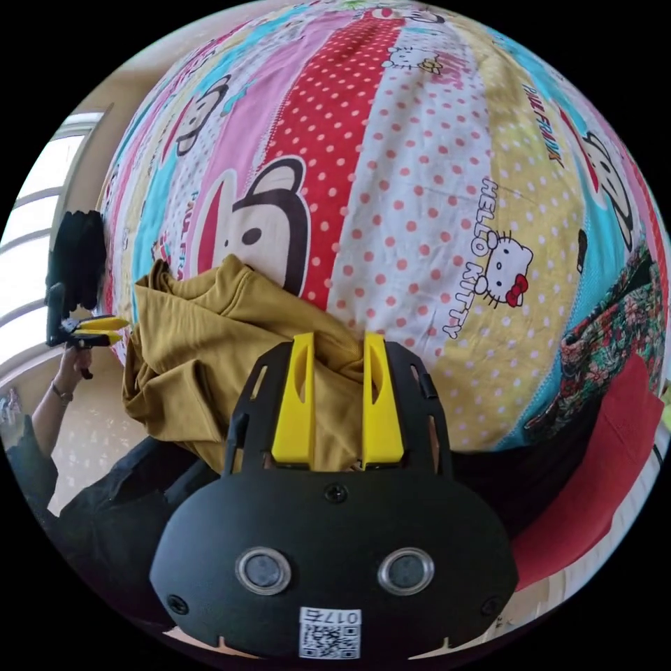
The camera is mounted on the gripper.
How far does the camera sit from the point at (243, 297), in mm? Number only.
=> 167
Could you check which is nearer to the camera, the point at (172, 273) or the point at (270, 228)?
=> point at (270, 228)
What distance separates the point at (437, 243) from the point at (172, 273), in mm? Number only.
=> 359
